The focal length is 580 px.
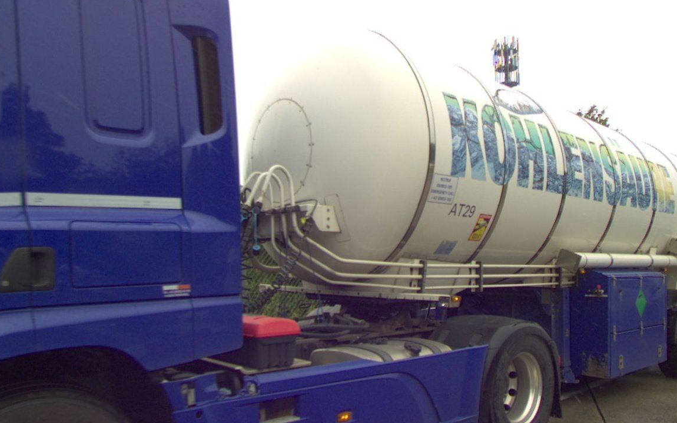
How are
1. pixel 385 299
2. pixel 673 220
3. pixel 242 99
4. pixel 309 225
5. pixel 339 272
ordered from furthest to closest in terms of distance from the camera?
pixel 673 220
pixel 385 299
pixel 339 272
pixel 309 225
pixel 242 99

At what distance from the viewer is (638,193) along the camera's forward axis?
6891 mm

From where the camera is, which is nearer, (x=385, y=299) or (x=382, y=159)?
(x=382, y=159)

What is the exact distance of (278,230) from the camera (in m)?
4.39

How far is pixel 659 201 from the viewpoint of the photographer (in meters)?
7.31

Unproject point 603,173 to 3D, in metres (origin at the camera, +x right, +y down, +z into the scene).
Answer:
(2.80, -0.39, 6.20)

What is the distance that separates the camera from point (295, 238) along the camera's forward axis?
4285 millimetres

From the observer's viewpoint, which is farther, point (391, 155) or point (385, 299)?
point (385, 299)

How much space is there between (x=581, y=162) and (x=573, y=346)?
194cm

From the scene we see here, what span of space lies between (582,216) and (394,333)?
2549 millimetres

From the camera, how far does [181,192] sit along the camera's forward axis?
109 inches

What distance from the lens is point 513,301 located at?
22.7 feet

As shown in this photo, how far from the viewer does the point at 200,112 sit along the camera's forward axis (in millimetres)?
2969

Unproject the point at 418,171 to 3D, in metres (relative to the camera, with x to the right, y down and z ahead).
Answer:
(0.58, -0.27, 4.25)

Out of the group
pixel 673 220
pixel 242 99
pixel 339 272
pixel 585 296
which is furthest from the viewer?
pixel 673 220

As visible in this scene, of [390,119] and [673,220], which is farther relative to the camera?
[673,220]

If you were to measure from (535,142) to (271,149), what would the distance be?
7.80 ft

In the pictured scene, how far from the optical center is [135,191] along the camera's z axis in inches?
103

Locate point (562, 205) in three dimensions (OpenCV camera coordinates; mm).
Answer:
(2180, -54, 5673)

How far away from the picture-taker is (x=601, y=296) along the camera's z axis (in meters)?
6.15

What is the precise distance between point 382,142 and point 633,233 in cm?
437

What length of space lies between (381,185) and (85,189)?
7.29ft

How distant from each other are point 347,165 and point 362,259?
0.68 metres
